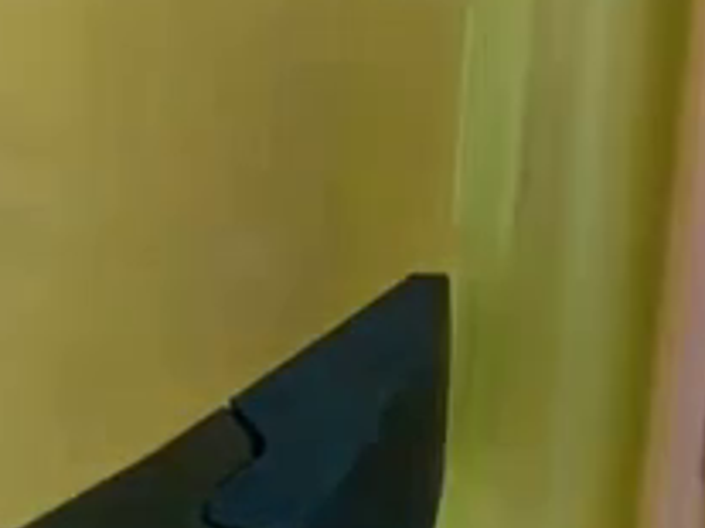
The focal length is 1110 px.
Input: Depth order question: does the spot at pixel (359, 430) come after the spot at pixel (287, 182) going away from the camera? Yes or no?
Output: No.
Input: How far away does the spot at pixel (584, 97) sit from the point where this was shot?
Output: 116 millimeters.
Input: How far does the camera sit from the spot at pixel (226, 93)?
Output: 136 millimeters.
